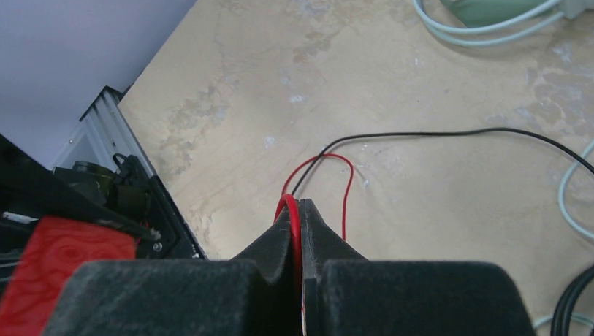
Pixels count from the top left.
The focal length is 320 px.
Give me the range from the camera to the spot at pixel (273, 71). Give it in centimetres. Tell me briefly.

47.4cm or so.

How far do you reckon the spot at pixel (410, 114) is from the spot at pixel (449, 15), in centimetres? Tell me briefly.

12.7cm

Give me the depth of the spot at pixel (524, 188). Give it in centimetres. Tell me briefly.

The camera is 29.8cm from the spot at pixel (524, 188).

